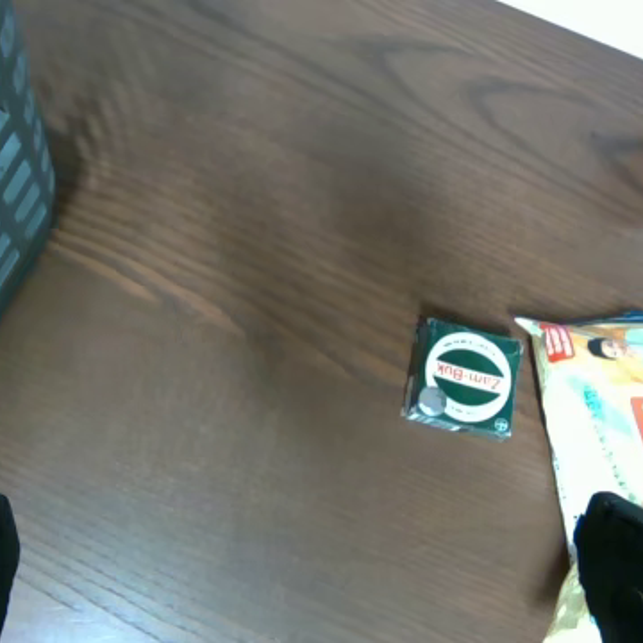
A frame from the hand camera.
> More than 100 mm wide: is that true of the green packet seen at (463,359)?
no
